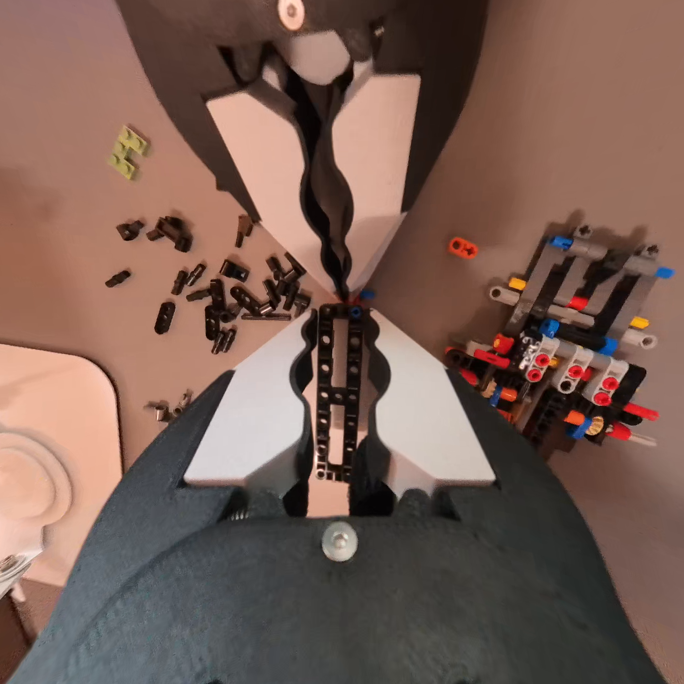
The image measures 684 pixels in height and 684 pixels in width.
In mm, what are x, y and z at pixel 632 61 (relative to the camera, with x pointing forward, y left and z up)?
(134, -136, 131)

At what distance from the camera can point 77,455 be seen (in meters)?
0.226

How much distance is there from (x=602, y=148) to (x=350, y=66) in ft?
0.450

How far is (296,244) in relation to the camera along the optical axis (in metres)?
0.125

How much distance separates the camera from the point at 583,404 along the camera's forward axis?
5.81 inches

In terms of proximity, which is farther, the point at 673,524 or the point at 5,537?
the point at 5,537

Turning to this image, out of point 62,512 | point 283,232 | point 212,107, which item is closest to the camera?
point 212,107

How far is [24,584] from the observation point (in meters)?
0.275

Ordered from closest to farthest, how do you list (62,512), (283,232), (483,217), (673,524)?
1. (283,232)
2. (483,217)
3. (673,524)
4. (62,512)

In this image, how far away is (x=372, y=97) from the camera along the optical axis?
0.267 ft

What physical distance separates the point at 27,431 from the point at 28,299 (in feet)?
0.350

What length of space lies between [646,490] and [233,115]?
293 millimetres

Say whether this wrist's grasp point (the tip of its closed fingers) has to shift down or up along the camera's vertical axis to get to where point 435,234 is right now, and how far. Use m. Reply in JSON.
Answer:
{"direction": "up", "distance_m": 0.045}

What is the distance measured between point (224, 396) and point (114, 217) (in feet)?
0.576

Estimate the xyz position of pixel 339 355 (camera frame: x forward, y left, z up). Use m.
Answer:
(0.166, 0.002, -0.008)

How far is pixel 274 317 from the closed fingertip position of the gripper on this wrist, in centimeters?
5.3

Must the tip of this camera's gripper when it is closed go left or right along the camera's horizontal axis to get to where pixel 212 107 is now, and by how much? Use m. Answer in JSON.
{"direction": "left", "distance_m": 0.039}

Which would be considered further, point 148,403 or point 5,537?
point 5,537

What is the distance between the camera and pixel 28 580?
0.894 ft

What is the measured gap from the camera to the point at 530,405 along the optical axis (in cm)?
15.5

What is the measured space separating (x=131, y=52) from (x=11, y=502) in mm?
338

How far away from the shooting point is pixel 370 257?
128 millimetres

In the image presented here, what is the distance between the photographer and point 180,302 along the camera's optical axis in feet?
0.625

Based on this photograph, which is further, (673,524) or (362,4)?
(673,524)

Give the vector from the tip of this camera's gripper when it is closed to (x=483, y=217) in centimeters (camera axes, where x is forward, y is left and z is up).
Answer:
(0.6, -7.7, 5.3)

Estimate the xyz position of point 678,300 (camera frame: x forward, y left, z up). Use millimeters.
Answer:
(155, -182, 22)

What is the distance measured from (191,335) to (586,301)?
236mm
